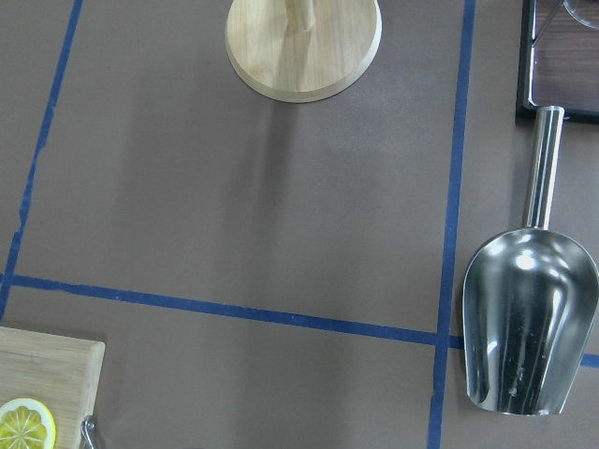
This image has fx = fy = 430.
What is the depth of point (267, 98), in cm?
41.8
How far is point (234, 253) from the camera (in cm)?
39.2
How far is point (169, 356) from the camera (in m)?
0.381
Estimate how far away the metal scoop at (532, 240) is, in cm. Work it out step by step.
Real span ≈ 23.4 cm
Edge pixels: (526, 414), (538, 110)
Span in pixels = √((538 - 526)² + (414 - 110)²) = 304 px
Distance = focal length × real span / span in pixels = 430 × 23.4 / 304 = 33.1 cm
